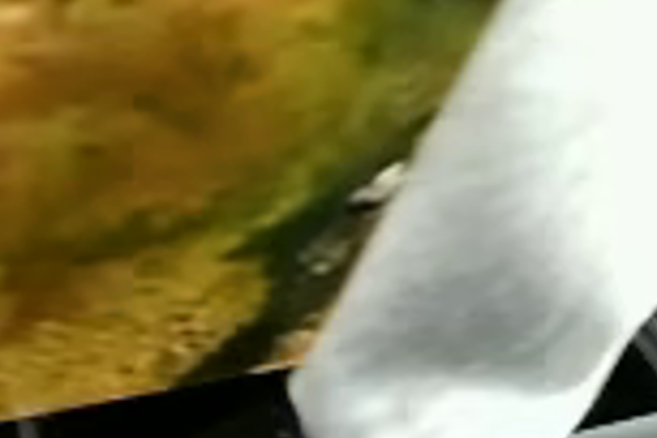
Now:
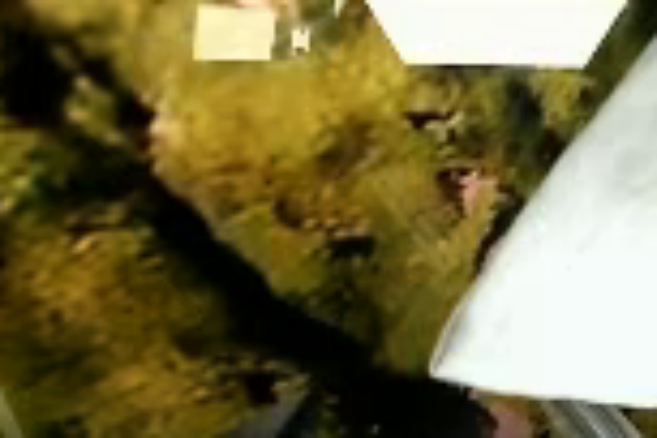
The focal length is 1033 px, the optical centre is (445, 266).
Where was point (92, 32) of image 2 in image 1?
out of view
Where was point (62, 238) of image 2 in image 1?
out of view
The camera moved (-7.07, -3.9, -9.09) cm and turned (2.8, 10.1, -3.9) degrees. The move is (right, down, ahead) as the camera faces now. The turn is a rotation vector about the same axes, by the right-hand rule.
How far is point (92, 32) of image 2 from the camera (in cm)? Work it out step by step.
In image 1: out of view, so can't triangulate
Depth by eye ≈ 14.9 cm
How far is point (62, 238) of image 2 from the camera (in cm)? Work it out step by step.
In image 1: out of view, so can't triangulate
Depth by eye ≈ 16.5 cm
